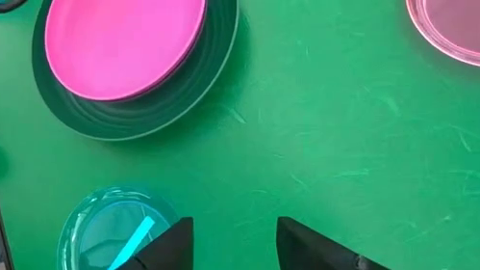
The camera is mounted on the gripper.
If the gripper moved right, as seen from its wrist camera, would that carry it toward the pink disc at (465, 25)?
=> yes
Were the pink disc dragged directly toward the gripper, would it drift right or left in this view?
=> left
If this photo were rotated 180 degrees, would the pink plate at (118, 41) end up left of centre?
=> no
